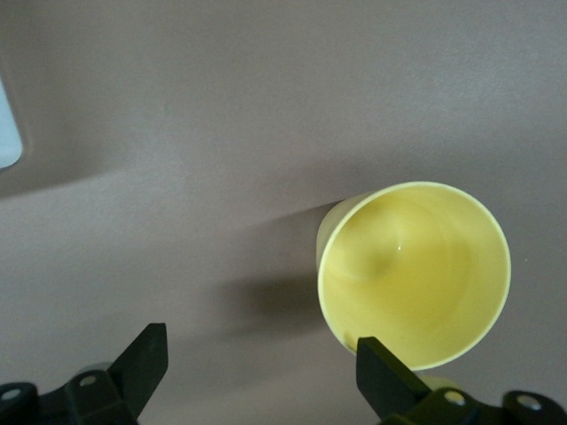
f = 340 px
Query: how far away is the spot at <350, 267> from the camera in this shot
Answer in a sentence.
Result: The spot at <350, 267> sits about 0.213 m away.
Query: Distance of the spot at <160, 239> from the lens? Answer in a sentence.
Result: It's about 0.209 m away.
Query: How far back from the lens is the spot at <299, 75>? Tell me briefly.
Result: Somewhere near 0.202 m.
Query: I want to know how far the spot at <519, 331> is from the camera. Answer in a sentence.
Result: I'd estimate 0.226 m.
